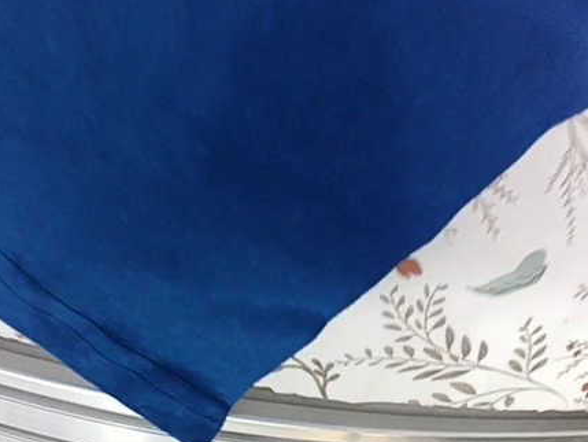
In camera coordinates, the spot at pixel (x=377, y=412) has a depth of 165 mm.
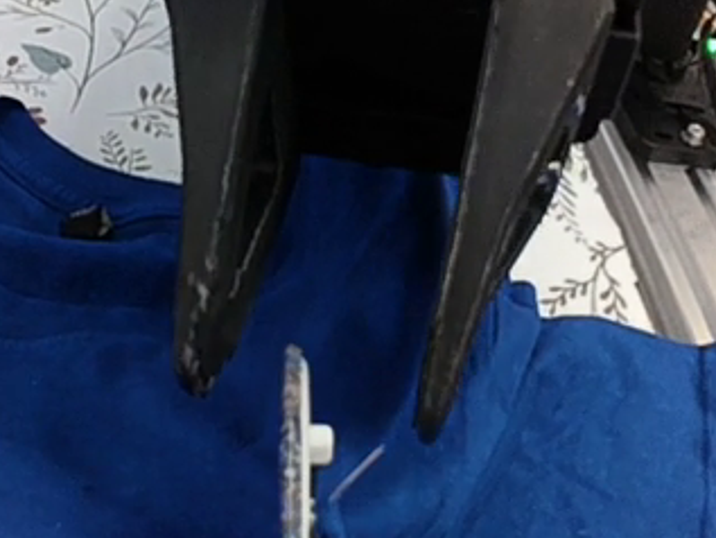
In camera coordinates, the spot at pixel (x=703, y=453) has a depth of 242 mm.
